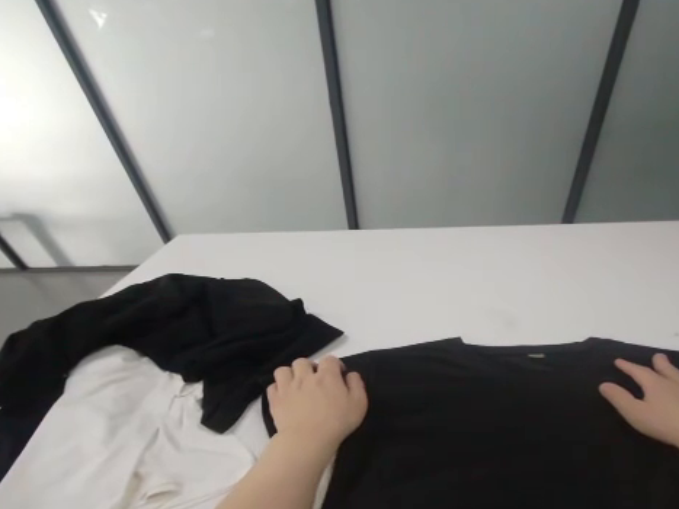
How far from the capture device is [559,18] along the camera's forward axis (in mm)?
1918

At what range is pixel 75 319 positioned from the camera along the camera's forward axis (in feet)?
2.107

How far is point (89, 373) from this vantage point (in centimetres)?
55.8

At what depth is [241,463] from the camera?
0.436 metres

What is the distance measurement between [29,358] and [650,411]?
2.365ft

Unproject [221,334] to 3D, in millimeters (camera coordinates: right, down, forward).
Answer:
(-173, 157, 656)

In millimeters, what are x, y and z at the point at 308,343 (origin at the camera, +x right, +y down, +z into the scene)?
(-45, 172, 638)

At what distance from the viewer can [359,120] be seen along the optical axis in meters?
2.107

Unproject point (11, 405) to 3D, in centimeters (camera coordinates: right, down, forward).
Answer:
(-39.4, 23.9, 51.8)

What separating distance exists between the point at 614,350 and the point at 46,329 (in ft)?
2.501

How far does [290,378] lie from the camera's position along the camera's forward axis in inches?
19.39

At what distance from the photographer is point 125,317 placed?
0.664 m

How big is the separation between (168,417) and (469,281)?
540 millimetres

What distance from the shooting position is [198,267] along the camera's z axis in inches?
35.89

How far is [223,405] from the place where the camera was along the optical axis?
1.706 feet
